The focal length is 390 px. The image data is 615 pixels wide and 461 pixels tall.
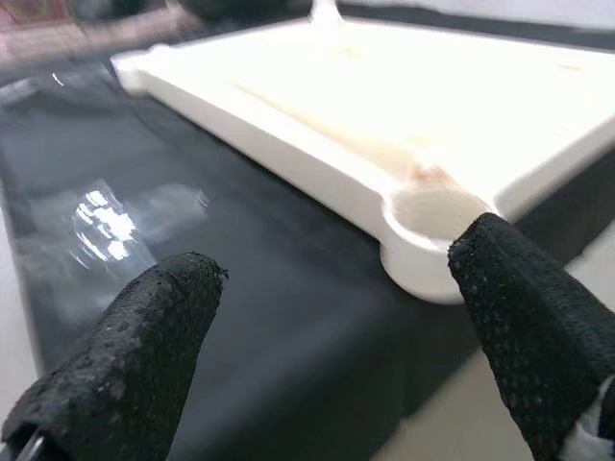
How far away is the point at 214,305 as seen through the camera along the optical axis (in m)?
0.097

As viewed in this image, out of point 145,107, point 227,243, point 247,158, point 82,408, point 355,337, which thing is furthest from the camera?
point 145,107

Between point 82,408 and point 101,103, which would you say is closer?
point 82,408

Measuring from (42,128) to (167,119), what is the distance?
14.2 cm

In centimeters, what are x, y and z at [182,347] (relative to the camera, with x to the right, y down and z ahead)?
(-2.5, 2.3, 7.4)

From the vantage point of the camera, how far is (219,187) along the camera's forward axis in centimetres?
30.6

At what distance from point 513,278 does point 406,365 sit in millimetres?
161

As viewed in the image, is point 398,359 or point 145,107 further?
point 145,107

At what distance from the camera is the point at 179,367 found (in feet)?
0.240

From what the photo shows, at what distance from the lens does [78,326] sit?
19.6 cm

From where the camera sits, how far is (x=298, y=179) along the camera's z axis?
29.8 centimetres

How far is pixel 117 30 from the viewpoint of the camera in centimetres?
102.5

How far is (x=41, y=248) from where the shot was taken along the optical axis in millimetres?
249

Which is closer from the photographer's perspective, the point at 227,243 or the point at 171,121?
the point at 227,243

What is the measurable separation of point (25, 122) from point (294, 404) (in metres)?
0.468

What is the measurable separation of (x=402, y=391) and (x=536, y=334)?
0.583ft

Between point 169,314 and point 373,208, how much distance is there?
0.184 m

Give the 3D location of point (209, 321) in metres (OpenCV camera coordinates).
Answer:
(-0.025, 0.022, 0.093)

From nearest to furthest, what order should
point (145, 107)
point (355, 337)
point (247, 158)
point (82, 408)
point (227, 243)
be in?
point (82, 408) → point (355, 337) → point (227, 243) → point (247, 158) → point (145, 107)

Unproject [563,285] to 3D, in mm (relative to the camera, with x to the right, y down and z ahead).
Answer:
(44, 10, 68)

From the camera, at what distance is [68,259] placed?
0.238 m

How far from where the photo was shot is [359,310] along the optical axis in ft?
0.659

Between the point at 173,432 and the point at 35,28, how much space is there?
4.005ft
